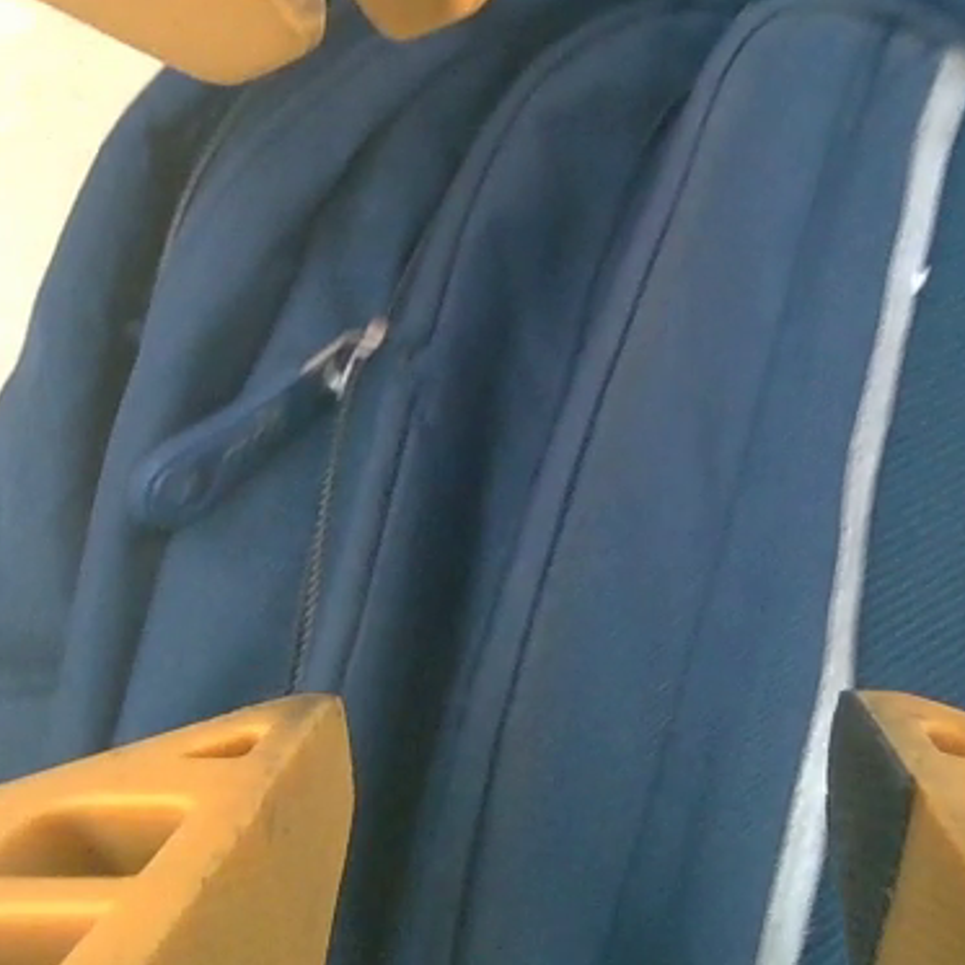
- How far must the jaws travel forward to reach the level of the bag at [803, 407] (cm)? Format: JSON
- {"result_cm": 8.6}
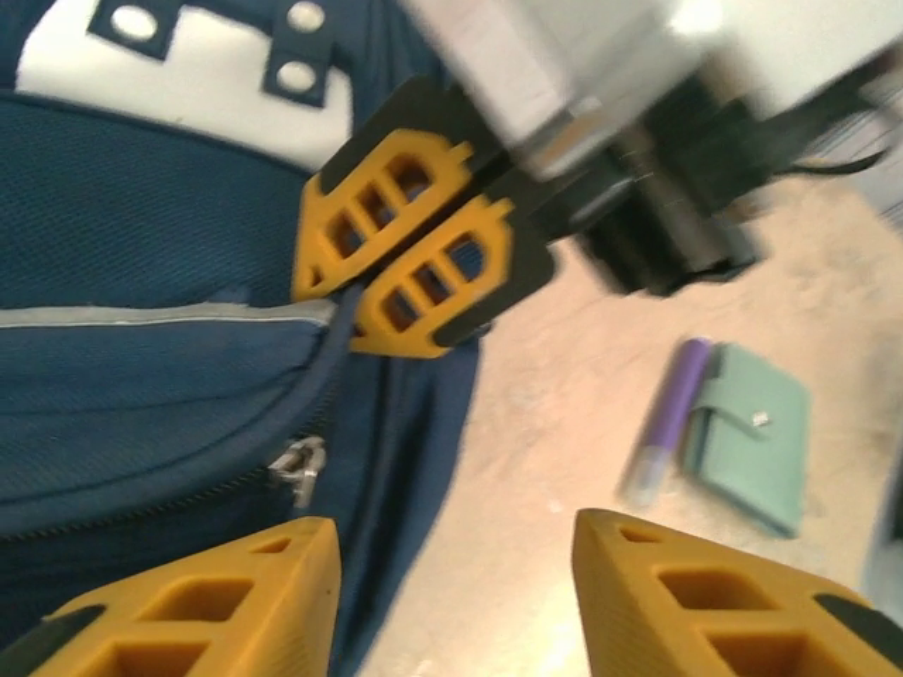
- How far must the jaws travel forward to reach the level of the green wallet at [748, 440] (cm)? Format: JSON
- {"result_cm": 20.2}
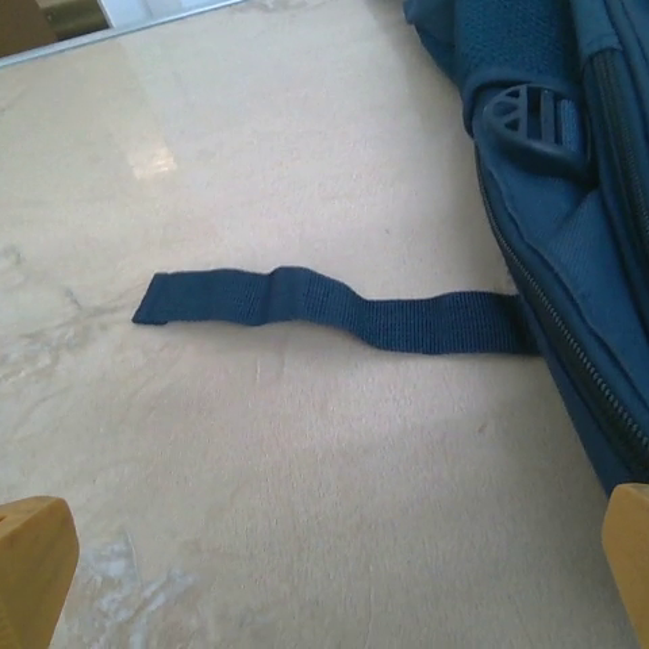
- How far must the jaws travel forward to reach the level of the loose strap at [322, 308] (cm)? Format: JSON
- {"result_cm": 10.0}
